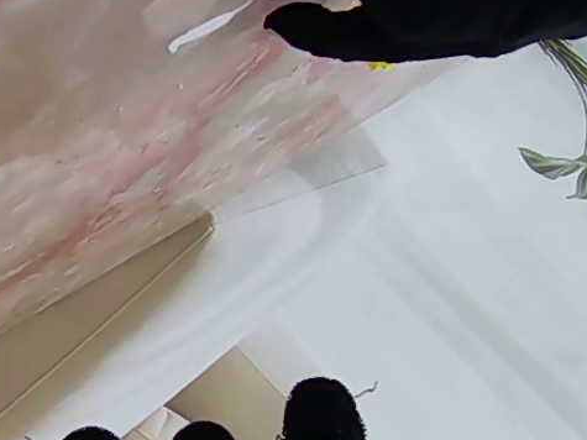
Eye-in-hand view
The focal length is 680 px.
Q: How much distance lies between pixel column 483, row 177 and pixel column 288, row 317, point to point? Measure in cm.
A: 33.4
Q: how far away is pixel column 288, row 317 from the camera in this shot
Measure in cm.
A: 65.3
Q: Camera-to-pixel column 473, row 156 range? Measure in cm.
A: 86.2
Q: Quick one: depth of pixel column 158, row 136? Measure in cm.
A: 35.3
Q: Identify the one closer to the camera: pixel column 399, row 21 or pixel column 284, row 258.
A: pixel column 399, row 21
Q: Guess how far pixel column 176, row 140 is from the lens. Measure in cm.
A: 37.6
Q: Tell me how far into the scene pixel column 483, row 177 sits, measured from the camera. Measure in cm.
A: 85.3
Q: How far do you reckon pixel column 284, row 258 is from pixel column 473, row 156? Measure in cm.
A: 30.6
